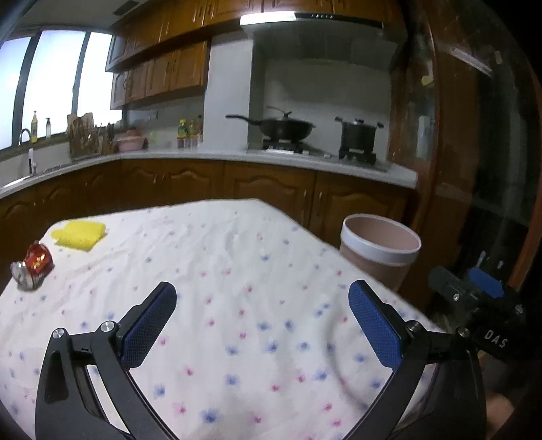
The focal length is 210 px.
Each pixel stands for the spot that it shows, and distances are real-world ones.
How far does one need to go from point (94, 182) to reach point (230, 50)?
1279mm

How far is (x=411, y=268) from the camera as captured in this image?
775mm

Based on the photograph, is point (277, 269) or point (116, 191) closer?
point (277, 269)

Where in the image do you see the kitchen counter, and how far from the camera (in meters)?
(210, 157), 1.023 meters

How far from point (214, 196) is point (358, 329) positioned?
39.37 inches

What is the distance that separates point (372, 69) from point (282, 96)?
70.8cm

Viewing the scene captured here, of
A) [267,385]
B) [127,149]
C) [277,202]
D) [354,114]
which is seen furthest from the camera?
[127,149]

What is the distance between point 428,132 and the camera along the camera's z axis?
70.0 centimetres

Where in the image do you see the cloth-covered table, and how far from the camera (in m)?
(237,257), 0.350 m

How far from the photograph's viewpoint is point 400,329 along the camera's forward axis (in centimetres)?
6.1

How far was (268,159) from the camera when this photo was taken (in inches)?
36.76

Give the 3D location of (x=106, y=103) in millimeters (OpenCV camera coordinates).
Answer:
(-1559, -1215, 1418)

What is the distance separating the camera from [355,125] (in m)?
0.953

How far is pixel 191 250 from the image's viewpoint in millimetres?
359

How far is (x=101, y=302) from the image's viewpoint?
0.683 ft

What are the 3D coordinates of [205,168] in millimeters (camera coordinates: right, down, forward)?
(-297, -293, 1061)

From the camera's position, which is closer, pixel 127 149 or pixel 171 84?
pixel 171 84

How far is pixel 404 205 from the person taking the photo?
80.1cm

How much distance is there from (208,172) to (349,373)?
41.93 inches
